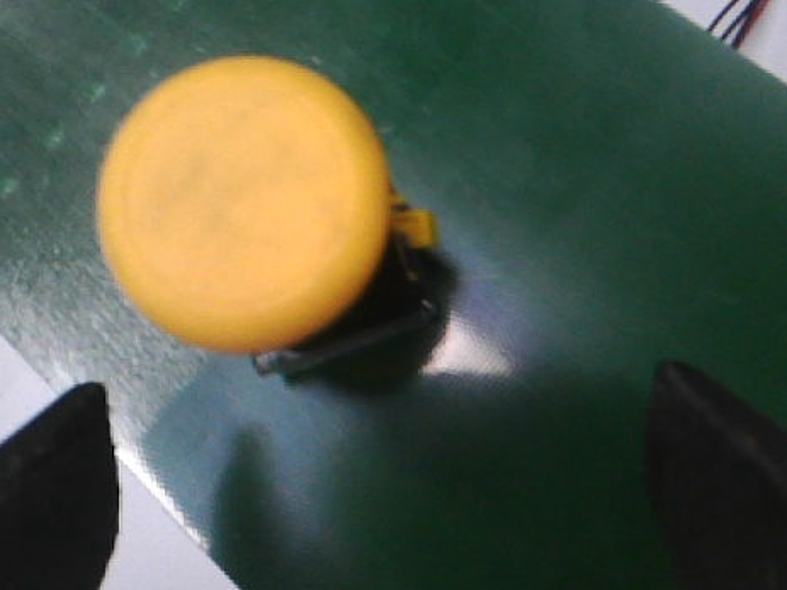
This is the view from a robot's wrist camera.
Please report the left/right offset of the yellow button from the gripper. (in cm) 1.6 cm left
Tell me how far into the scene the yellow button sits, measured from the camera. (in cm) approximately 8.5 cm
